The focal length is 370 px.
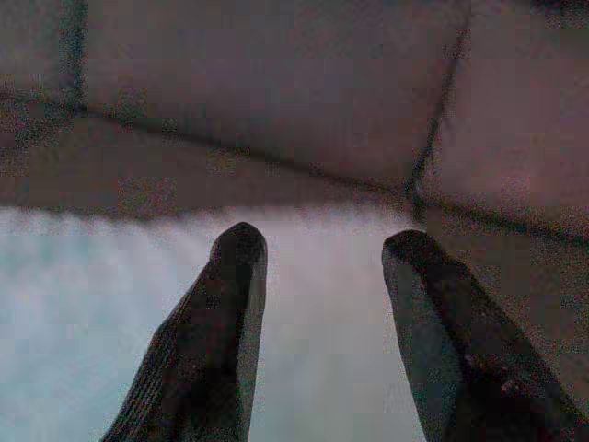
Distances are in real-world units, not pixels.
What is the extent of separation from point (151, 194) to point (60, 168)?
106mm

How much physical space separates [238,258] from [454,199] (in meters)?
0.432

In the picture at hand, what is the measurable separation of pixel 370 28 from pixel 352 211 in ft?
0.680

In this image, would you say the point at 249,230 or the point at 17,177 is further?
the point at 17,177

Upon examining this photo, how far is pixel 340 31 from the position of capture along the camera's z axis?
1.353 feet

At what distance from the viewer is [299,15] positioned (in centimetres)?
41.1

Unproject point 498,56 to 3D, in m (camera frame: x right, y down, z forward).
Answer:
(0.231, -0.179, 0.409)

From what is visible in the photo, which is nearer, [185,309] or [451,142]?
[185,309]

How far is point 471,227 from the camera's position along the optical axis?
426 mm

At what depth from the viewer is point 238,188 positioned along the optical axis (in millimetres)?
395

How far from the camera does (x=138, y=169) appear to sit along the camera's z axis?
1.300 feet

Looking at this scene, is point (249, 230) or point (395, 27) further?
point (395, 27)

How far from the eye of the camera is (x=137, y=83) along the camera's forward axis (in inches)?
18.26

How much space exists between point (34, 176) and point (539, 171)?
0.542 metres

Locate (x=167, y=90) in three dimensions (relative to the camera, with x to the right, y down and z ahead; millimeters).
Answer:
(-156, -156, 457)

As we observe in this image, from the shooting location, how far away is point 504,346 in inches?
2.38

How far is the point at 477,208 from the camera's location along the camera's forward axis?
451 millimetres
